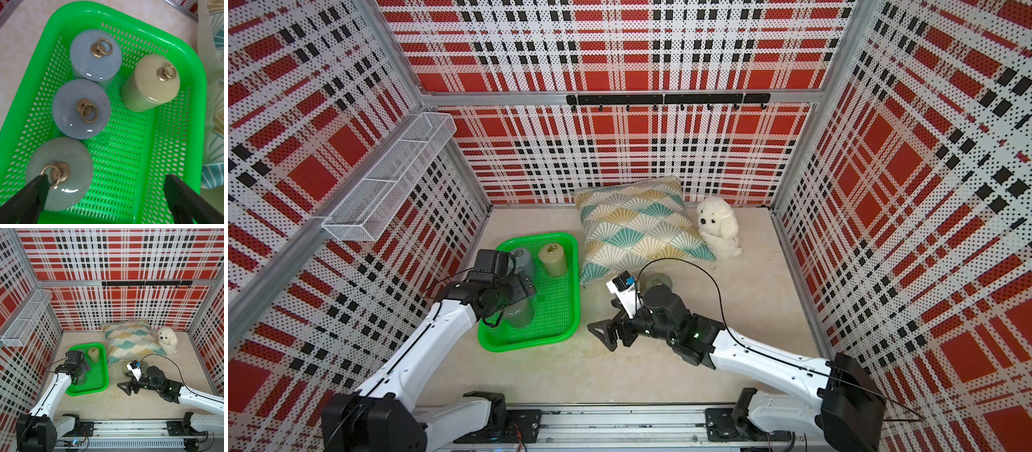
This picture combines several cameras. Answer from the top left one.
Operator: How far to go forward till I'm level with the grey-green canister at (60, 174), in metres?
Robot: The grey-green canister at (60, 174) is 0.032m ahead.
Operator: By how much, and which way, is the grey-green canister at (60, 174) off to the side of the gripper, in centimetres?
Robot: Maybe 4.9cm to the left.
